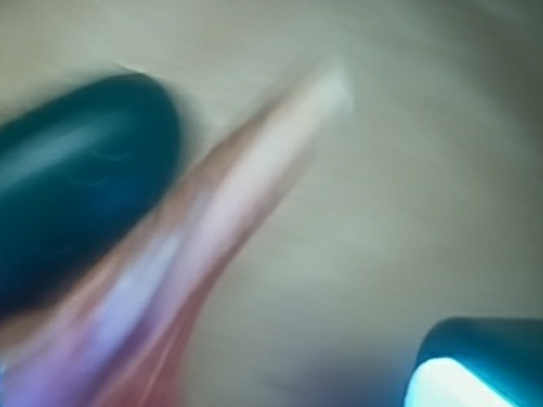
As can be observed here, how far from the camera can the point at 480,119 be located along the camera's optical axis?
0.343 ft

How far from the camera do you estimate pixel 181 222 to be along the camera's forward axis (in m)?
0.091

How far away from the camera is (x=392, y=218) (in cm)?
10.1

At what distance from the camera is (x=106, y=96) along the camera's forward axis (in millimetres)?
79

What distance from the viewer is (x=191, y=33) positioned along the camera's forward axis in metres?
0.098

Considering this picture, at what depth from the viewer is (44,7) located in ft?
0.299

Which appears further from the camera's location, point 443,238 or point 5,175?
point 443,238

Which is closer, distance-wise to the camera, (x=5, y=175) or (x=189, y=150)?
(x=5, y=175)

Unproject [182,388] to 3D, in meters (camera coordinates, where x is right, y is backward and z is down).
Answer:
(-0.014, -0.089, 0.031)

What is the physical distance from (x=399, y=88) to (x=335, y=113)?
0.013 m

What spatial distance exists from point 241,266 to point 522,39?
0.064m

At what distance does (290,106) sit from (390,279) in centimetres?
3.6

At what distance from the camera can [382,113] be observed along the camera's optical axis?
0.103 metres

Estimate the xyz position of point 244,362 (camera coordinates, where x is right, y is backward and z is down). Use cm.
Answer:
(-0.4, -9.2, 2.7)

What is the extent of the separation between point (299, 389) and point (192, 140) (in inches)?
1.83

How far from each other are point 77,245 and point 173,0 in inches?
1.98

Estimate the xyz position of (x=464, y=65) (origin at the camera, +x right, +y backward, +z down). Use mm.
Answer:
(35, -104, -25)

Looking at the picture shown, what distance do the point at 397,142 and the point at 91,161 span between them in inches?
2.22

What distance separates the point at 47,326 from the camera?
83mm

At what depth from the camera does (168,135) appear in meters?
0.082
